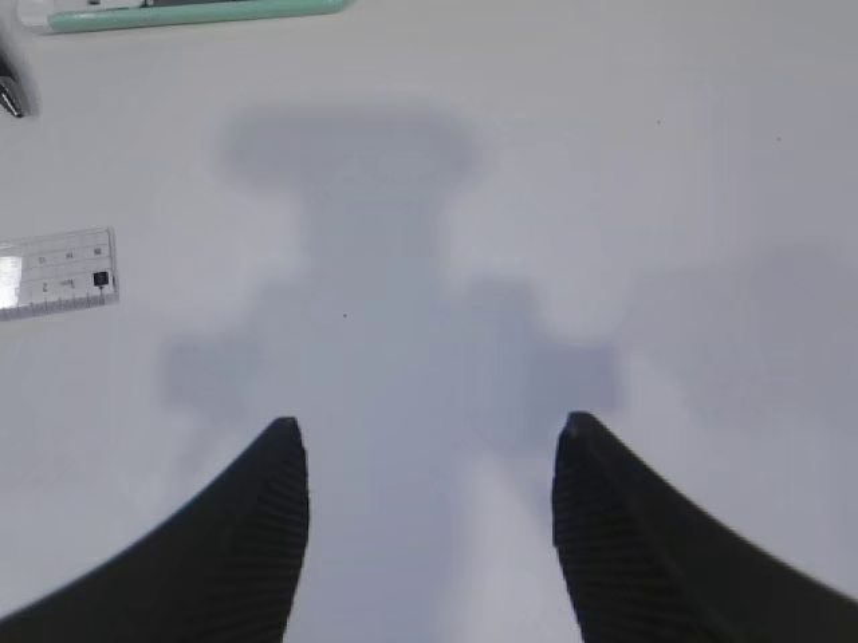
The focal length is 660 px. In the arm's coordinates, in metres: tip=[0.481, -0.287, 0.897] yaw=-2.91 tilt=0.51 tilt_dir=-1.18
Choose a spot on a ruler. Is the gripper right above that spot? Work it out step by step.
Ruler: pixel (55, 273)
Going straight down, the gripper lands at: (448, 391)
Offset right in the picture ≈ -0.148 m
Offset up in the picture ≈ 0.045 m
Picture right, in the arm's axes = (cos(yaw), sin(yaw)) = (cos(-2.91), sin(-2.91)) = (-0.973, -0.230)
Picture up, in the arm's axes = (-sin(yaw), cos(yaw)) = (0.230, -0.973)
Move = offset right × picture right + offset up × picture up = -0.148 × (-0.973, -0.230) + 0.045 × (0.230, -0.973) = (0.154, -0.010) m
Goal = tip + move = (0.481, -0.287) + (0.154, -0.010) = (0.635, -0.297) m
Distance to move = √(0.154² + (-0.010)²) = 0.154 m
Lined up (within 0.02 m)? 0.154 ≥ 0.02, so no
